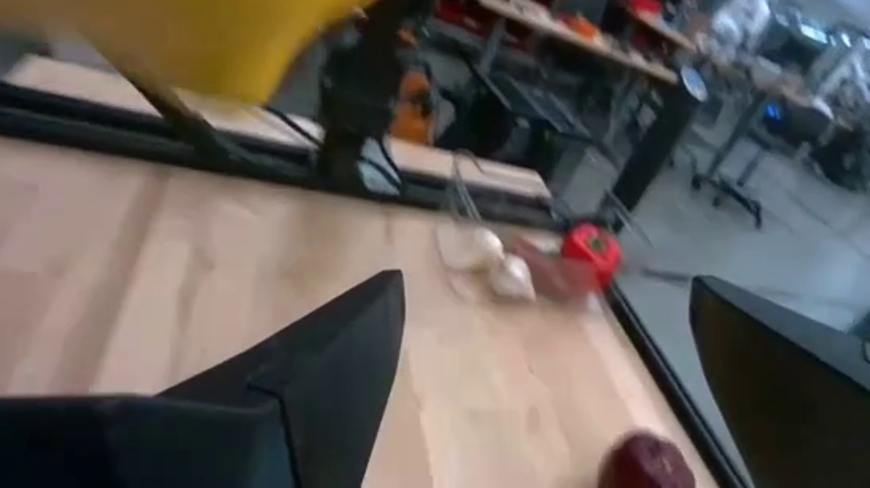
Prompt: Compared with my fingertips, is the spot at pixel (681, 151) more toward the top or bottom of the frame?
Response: top

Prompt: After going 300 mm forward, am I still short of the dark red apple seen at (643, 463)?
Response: no

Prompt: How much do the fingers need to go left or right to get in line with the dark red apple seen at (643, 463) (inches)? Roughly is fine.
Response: right: 4 in

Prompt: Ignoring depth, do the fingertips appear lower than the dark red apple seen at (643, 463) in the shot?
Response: no

